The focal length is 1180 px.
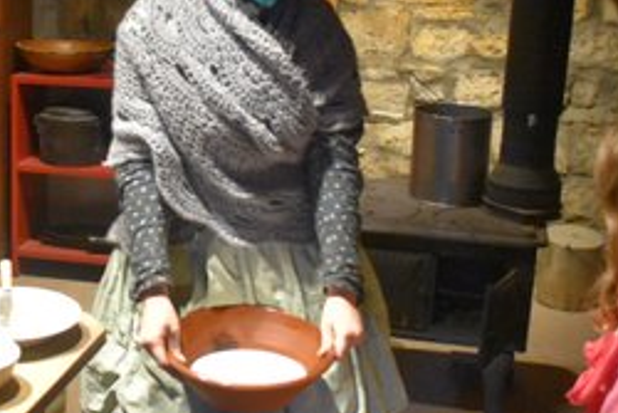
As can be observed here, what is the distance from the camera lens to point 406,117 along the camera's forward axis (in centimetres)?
413

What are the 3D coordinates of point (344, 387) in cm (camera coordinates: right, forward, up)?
(6, 206, -31)

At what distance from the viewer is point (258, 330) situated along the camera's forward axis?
1994 millimetres

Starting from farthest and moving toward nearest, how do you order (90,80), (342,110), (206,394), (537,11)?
1. (90,80)
2. (537,11)
3. (342,110)
4. (206,394)

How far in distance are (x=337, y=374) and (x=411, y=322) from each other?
109cm

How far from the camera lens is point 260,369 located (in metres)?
1.94

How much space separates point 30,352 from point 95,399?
537 mm

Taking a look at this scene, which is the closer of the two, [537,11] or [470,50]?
[537,11]

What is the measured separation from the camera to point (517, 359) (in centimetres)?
358

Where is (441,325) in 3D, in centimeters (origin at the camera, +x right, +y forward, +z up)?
(34, 317, -30)

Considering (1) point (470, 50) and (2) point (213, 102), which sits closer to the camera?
(2) point (213, 102)

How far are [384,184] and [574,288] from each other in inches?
33.2

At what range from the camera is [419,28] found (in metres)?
4.06

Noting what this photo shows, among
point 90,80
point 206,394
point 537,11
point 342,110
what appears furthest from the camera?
point 90,80

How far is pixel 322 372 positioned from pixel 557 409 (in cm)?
156

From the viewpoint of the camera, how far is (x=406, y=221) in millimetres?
3142

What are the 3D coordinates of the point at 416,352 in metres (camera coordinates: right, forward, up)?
(0.31, 3.61, -0.43)

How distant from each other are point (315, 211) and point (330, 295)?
0.17 metres

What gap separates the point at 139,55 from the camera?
2.05 metres

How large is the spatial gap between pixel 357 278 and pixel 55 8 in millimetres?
2544

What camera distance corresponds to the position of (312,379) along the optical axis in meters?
1.82

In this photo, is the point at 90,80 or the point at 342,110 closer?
the point at 342,110

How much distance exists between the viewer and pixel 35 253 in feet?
13.0
